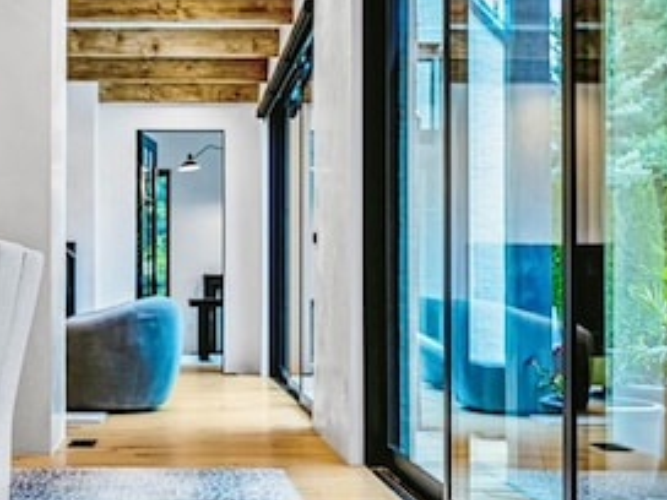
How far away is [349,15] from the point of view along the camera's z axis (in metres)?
5.47

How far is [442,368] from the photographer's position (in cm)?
403

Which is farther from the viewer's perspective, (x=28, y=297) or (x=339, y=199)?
(x=339, y=199)

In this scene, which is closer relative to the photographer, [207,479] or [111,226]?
[207,479]

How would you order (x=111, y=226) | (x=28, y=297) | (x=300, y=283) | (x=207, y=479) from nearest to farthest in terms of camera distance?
(x=28, y=297)
(x=207, y=479)
(x=300, y=283)
(x=111, y=226)

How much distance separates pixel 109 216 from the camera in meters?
10.9

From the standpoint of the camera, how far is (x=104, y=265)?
1085 centimetres

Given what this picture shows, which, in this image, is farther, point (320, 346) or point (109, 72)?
point (109, 72)

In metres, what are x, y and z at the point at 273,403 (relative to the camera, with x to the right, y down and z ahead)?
(-0.42, 1.08, 8.15)

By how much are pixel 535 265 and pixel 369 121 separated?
2.39 metres

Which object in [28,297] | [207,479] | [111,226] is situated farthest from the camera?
[111,226]

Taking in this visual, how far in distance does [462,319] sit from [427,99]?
112 centimetres

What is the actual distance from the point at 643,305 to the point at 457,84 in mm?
1732

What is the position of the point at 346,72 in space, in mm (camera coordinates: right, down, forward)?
(55, -826, 5518)

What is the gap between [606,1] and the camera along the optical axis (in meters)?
2.51

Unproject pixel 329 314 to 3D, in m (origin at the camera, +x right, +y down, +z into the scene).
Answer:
(-0.02, 0.33, 5.98)

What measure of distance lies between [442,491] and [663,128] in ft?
7.02

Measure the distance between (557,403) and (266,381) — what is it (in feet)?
24.4

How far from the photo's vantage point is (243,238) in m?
11.0

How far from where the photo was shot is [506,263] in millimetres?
3319

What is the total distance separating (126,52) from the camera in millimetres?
8963

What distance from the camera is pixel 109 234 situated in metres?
10.8

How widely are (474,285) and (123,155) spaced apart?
309 inches
